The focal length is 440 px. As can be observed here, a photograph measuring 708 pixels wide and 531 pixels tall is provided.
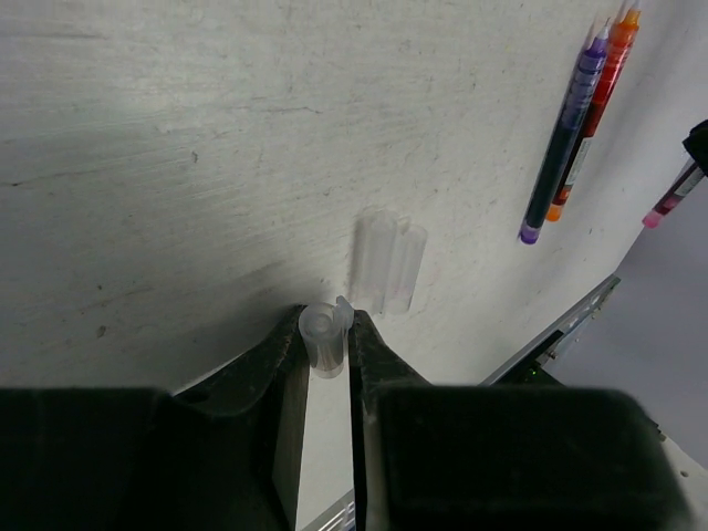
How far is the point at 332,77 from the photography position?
104 mm

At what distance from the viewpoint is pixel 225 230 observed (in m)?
0.108

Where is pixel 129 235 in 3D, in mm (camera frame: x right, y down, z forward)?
(-46, -7, 92)

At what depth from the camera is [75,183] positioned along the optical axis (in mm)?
79

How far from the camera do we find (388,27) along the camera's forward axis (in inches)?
4.24

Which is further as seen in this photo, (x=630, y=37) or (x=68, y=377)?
(x=630, y=37)

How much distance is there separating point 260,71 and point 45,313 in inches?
2.65

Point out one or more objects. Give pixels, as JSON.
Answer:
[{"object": "clear cap", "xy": [324, 336]}]

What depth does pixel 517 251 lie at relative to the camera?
0.277 metres

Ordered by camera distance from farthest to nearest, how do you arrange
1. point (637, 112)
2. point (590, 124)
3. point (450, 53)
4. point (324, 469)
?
point (637, 112) → point (324, 469) → point (590, 124) → point (450, 53)

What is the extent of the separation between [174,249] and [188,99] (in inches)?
1.36

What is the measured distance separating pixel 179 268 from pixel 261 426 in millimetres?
54

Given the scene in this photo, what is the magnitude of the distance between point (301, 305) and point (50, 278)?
0.077 meters

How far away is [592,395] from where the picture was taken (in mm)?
35

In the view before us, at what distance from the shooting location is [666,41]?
0.810ft

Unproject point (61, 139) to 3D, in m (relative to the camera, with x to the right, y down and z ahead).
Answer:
(-0.049, -0.022, 0.074)

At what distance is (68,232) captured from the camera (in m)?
0.083

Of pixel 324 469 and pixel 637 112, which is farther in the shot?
pixel 637 112
